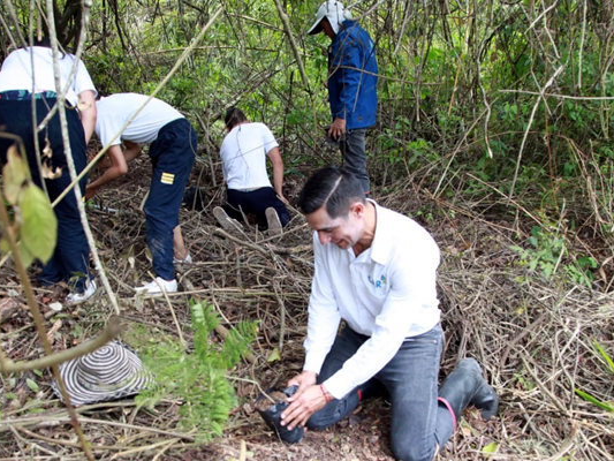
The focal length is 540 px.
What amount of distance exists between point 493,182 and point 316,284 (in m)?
2.51

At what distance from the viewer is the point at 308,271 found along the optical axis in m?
3.64

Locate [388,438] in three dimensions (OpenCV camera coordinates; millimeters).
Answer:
(387, 990, 2569)

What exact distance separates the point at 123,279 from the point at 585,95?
3726mm

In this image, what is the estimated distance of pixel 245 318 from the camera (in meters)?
3.27

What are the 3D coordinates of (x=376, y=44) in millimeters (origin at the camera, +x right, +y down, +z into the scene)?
(566, -1534, 4444)

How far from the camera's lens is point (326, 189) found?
7.36 ft

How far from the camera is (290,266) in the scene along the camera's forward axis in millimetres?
3692

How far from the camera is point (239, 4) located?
13.7 ft

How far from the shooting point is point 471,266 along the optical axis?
3.72m

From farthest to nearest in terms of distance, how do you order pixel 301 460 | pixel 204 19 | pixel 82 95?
pixel 204 19 > pixel 82 95 > pixel 301 460

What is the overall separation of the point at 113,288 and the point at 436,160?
2808 mm

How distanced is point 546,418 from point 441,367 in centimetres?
55

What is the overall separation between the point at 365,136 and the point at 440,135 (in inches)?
29.8

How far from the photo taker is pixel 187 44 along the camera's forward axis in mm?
5311

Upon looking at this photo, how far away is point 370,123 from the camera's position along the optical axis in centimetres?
463

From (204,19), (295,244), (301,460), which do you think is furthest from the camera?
(204,19)

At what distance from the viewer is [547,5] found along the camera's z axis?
4.08 meters

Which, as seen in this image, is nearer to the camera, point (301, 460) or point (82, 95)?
point (301, 460)

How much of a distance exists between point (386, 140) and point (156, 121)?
2.27 m

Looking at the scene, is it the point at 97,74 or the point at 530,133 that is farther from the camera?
the point at 97,74

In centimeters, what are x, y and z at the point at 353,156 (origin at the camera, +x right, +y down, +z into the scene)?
(40, -65, 473)

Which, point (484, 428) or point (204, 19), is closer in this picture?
point (484, 428)
